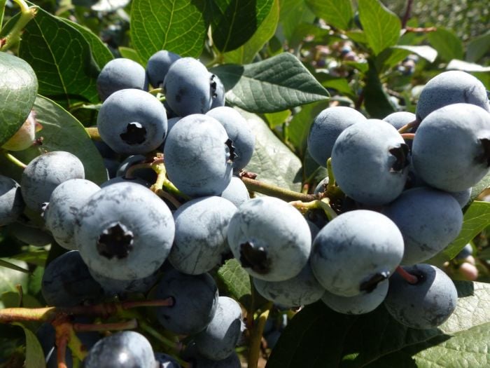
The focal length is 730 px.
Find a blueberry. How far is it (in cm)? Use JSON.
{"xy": [124, 231], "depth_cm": 11.7}
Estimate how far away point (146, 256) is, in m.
0.120
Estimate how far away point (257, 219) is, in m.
0.117
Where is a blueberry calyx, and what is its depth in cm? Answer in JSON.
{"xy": [115, 241], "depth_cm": 11.7}
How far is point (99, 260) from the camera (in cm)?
11.9
